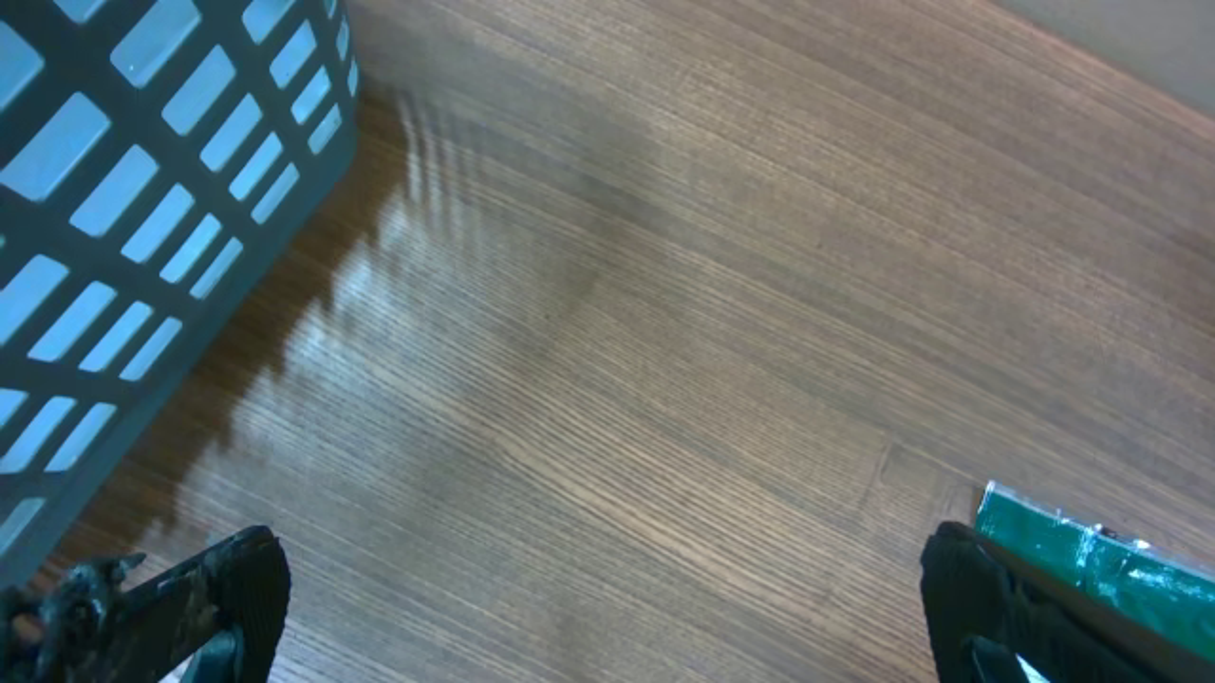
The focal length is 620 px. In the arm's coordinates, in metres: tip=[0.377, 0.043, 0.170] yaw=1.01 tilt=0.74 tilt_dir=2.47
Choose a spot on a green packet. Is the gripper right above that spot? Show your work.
Green packet: at (1158, 589)
Going straight down, the gripper lands at: (561, 534)
Offset right in the picture ≈ 0.283 m
Offset up in the picture ≈ -0.024 m
Picture right, in the arm's axes = (cos(yaw), sin(yaw)) = (cos(1.01), sin(1.01)) = (0.532, 0.847)
Picture up, in the arm's axes = (-sin(yaw), cos(yaw)) = (-0.847, 0.532)
Move = offset right × picture right + offset up × picture up = 0.283 × (0.532, 0.847) + (-0.024) × (-0.847, 0.532) = (0.171, 0.227) m
Goal = tip + move = (0.377, 0.043) + (0.171, 0.227) = (0.548, 0.270) m
Distance to move = √(0.171² + 0.227²) = 0.284 m
Lined up (within 0.02 m)? 0.284 ≥ 0.02, so no
